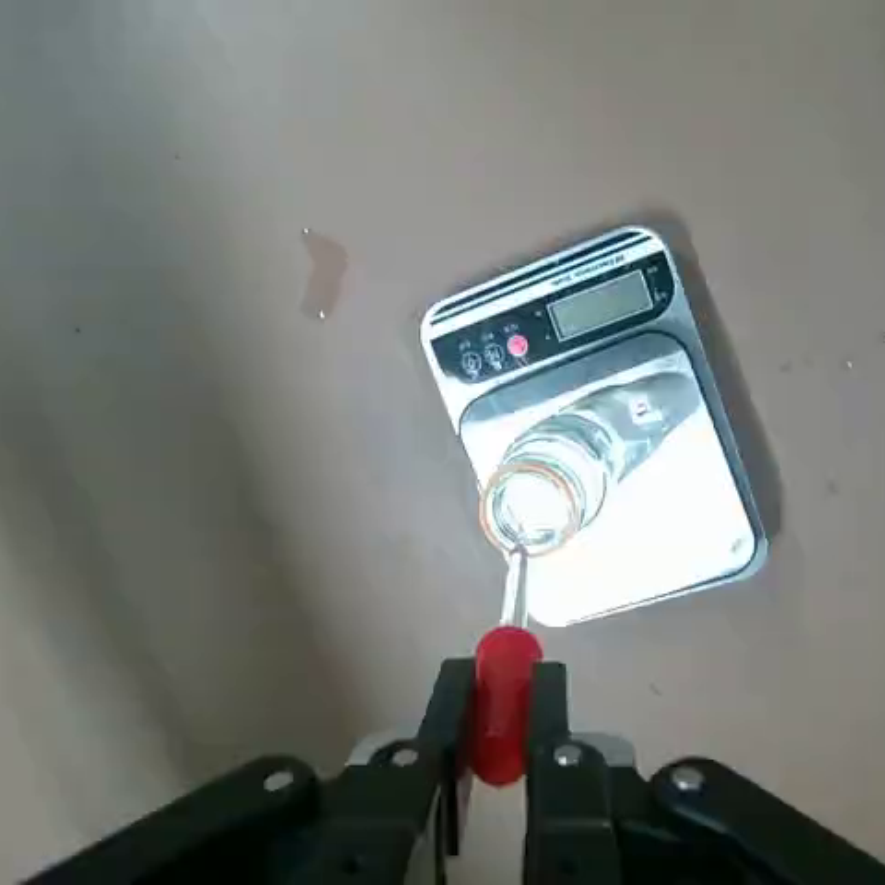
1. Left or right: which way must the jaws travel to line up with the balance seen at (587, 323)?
right
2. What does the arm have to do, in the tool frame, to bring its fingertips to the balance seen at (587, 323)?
1.2 inches to the right, 3.7 inches up and 9.8 inches forward
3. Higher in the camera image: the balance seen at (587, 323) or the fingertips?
the balance seen at (587, 323)
